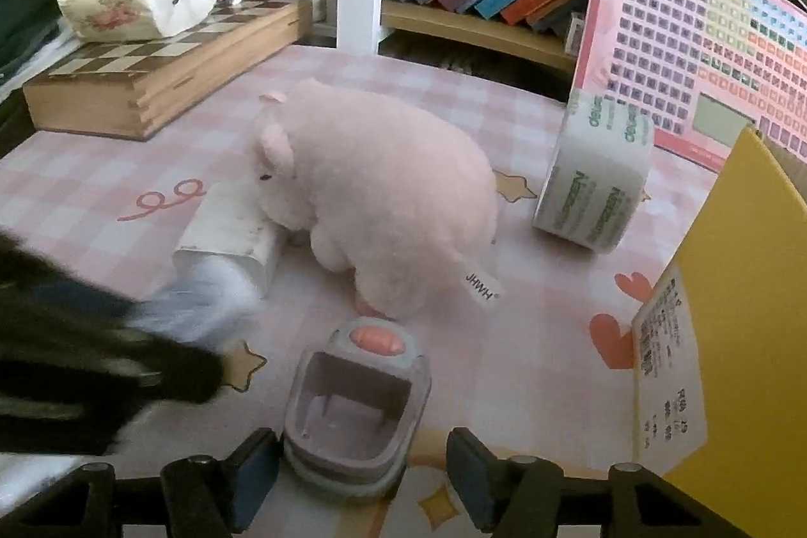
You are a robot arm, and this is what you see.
Prompt: Width across the pink plush pig, please. Measure in metres. Leave out the unit.
Response: 0.072

Prompt: Nearer to camera: the orange button, or the white box?
Response: orange button

Prompt: Compare the pink plush pig with the pink learning tablet: which one is closer to the camera?
Response: pink plush pig

Prompt: Which is closer to the camera if you compare the tape roll and the wooden chessboard case?
Response: tape roll

